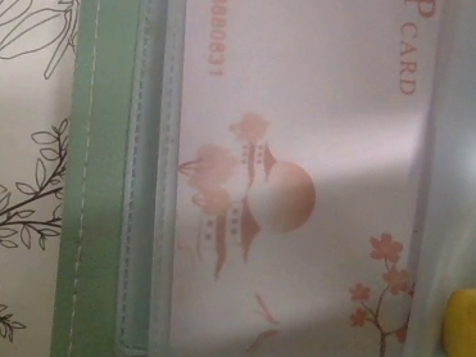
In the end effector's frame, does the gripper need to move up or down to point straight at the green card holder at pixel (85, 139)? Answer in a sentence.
In the gripper's frame, the vertical direction toward the green card holder at pixel (85, 139) is up.

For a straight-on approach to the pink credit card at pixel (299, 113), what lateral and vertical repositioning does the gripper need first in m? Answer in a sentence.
You point straight at the pink credit card at pixel (299, 113) after moving 0.012 m to the right and 0.034 m up.

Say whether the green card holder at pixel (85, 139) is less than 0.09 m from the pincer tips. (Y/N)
Y

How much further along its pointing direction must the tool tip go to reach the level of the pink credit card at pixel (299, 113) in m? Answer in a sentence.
The forward offset of the pink credit card at pixel (299, 113) from the gripper's fingertips along the approach axis is 0.015 m.

